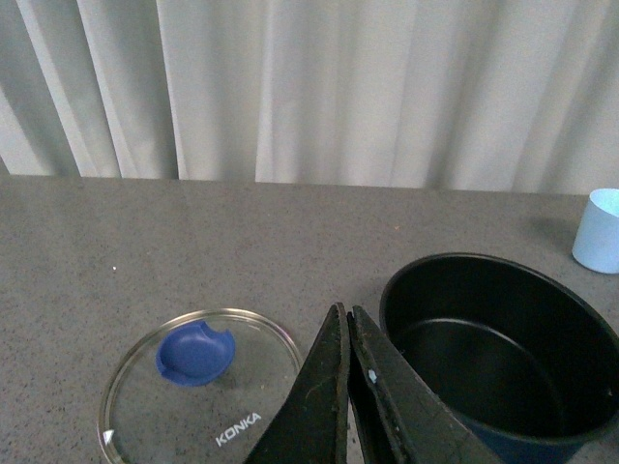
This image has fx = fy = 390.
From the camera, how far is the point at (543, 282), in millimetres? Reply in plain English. The point at (543, 282) sits about 327 mm away.
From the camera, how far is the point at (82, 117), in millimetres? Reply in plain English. 569 mm or so.
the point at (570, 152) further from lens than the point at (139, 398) Yes.
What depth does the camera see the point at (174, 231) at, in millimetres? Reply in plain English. Approximately 527 mm.
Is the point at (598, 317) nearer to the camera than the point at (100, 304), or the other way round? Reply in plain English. It looks like the point at (598, 317) is nearer.
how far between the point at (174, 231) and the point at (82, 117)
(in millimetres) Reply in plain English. That's roughly 233 mm.
